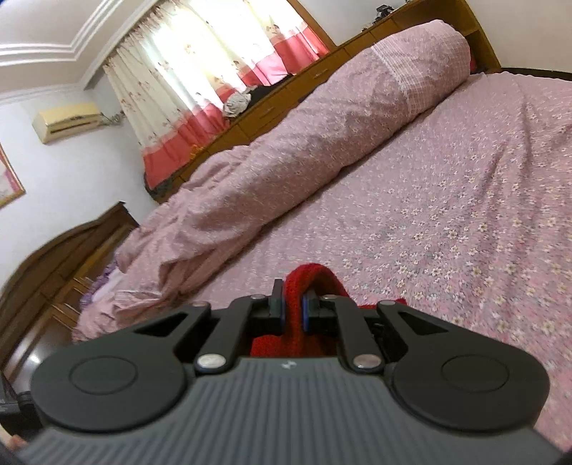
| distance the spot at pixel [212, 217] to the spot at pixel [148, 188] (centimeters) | 219 |
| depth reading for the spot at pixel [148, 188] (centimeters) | 239 |
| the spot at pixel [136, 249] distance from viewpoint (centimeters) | 100 |
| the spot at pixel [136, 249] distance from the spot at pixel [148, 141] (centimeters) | 182 |
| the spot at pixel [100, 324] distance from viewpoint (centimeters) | 77 |
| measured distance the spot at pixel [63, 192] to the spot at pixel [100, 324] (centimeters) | 137 |
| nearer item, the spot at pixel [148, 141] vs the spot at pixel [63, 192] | spot at pixel [63, 192] |
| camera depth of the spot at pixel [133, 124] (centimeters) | 230 |
